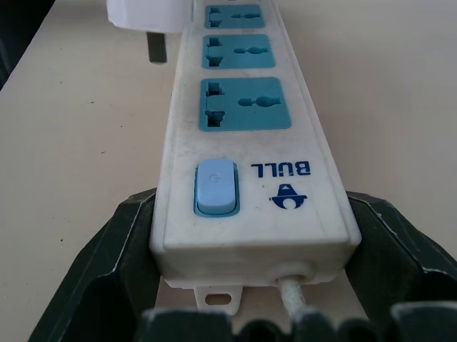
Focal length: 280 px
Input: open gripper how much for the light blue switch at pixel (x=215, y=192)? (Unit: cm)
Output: 1.0 cm
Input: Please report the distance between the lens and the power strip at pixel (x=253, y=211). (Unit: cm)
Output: 7.3 cm
